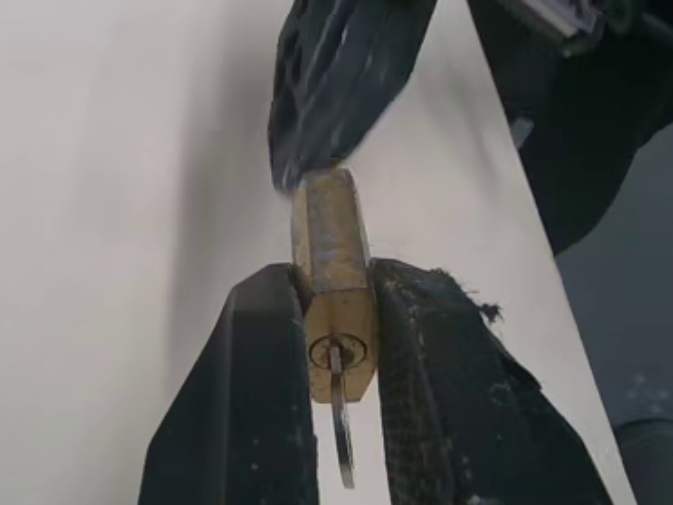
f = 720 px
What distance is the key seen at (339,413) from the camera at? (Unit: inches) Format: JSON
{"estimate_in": 4.1}
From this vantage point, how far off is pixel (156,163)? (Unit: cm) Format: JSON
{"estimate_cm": 28.7}
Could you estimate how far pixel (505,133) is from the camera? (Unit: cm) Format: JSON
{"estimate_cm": 35.9}
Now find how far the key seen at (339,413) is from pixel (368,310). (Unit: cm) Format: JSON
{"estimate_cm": 1.7}
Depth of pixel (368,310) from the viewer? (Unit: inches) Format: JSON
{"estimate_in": 3.8}
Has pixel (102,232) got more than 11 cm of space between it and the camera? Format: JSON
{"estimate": true}
